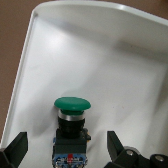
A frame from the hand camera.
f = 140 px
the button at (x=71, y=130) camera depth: 139 millimeters
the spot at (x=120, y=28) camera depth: 142 millimeters
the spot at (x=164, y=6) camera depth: 266 millimeters
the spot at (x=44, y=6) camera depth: 135 millimeters
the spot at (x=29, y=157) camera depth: 165 millimeters
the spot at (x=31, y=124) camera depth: 161 millimeters
